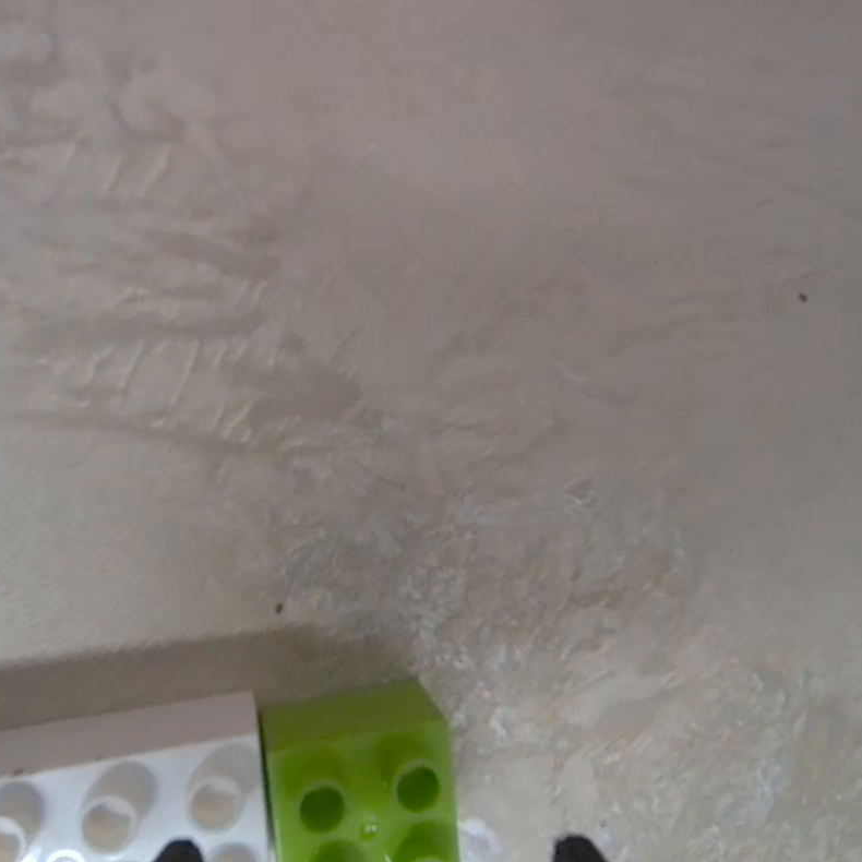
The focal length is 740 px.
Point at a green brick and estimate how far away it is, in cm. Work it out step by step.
Location: (358, 766)
Edges: (270, 820), (453, 796)
Size in the image = √((453 − 270)² + (820 − 796)²) = 185 px
Actual size ≈ 3.1 cm
Depth = focal length × actual size ÷ size in the image = 740 × 3.1 ÷ 185 = 12.4 cm
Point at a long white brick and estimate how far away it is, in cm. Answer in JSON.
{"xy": [22, 846], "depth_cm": 11.3}
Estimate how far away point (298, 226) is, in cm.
13.6
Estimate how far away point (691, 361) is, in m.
0.157
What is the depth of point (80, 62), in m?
0.126
